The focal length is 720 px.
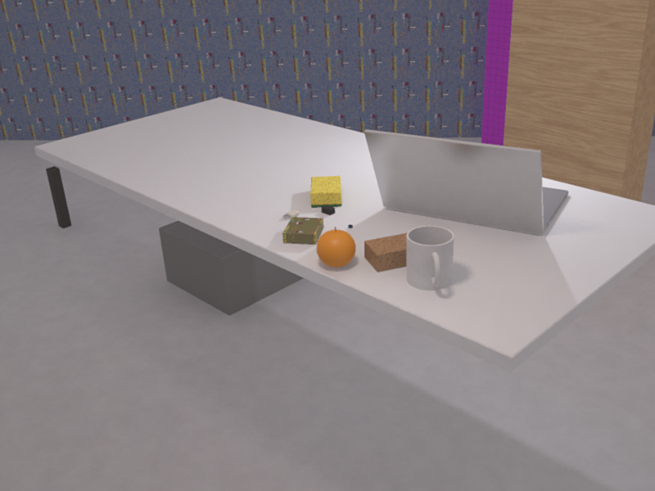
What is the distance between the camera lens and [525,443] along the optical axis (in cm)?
202.5

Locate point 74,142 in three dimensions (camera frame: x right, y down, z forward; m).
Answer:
(-0.754, -0.307, 2.155)

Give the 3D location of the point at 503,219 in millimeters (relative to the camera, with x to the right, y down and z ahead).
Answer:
(357, -52, 1469)

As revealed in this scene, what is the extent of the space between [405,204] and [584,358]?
114.4 centimetres

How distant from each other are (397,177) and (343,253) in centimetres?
26.5

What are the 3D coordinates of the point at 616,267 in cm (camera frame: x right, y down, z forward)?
(53.2, 4.0, 132.7)

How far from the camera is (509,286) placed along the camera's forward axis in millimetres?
1279

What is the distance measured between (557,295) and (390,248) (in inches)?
12.23

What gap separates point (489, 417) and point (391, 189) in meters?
0.921

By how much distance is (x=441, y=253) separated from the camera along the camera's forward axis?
1.250 metres

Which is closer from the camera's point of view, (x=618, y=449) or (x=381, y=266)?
(x=381, y=266)

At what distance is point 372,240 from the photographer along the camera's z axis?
4.542 feet

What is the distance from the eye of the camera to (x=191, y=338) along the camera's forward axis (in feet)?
8.473

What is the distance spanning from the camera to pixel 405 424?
2121 mm

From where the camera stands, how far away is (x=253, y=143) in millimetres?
2075

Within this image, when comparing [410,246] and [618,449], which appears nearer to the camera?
[410,246]

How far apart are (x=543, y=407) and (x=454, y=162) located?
1072mm

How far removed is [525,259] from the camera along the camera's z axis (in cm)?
137.1

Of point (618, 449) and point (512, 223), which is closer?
point (512, 223)

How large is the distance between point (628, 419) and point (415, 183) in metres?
1.111

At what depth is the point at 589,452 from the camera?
1.983m

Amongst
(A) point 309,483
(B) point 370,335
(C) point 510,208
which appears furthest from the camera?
(B) point 370,335

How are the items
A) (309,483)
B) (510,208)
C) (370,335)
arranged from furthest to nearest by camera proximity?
1. (370,335)
2. (309,483)
3. (510,208)
